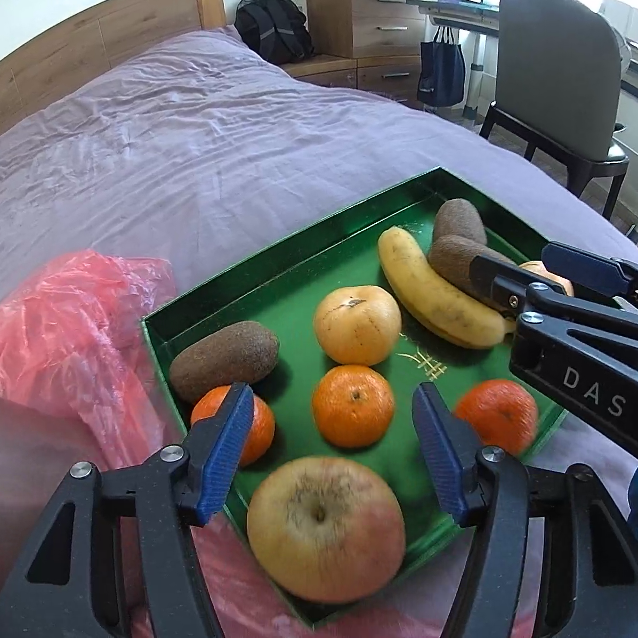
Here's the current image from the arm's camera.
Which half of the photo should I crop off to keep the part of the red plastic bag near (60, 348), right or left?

right

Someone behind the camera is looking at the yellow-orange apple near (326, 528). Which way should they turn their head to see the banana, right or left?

right

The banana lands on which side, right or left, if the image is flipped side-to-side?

left

